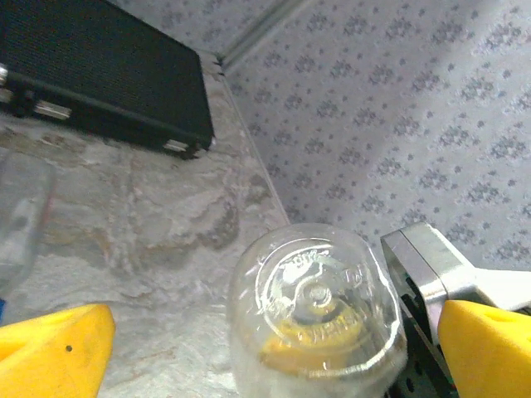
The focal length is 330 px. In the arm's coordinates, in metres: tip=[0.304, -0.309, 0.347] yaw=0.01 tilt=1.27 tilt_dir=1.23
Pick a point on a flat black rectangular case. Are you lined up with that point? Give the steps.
Flat black rectangular case: pixel (100, 75)
Spot straight below the gripper: left of the picture
Gap right in the picture ≈ -0.054 m, after correcting for the viewing angle (in raw pixels, the point is right of the landing spot)
Gap up in the picture ≈ 0.349 m
Picture right, in the arm's axes = (cos(yaw), sin(yaw)) = (cos(0.01), sin(0.01)) = (1.000, 0.010)
Picture up, in the arm's axes = (-sin(yaw), cos(yaw)) = (-0.010, 1.000)
Move = gap right · picture right + gap up · picture up = -0.054 · (1.000, 0.010) + 0.349 · (-0.010, 1.000) = (-0.057, 0.348) m
Goal = tip + move = (0.304, -0.309) + (-0.057, 0.348) = (0.247, 0.039) m
Distance to move = √((-0.057)² + 0.348²) = 0.353 m
Lined up (within 0.02 m)? 0.353 ≥ 0.02, so no
